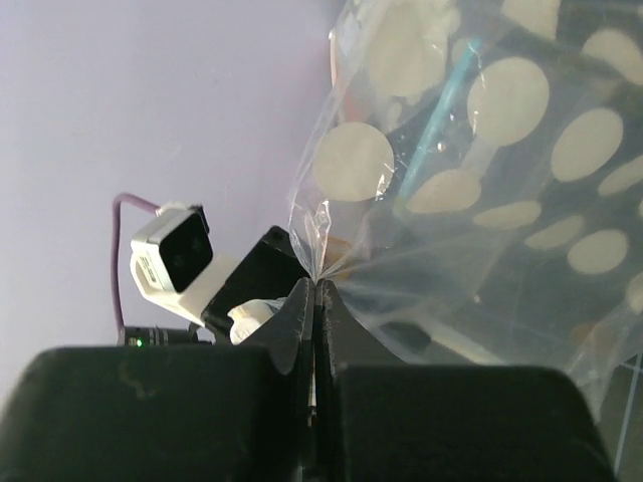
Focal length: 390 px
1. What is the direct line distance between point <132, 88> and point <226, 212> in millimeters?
251 millimetres
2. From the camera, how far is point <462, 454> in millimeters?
29 millimetres
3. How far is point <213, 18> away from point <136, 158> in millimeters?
272 millimetres
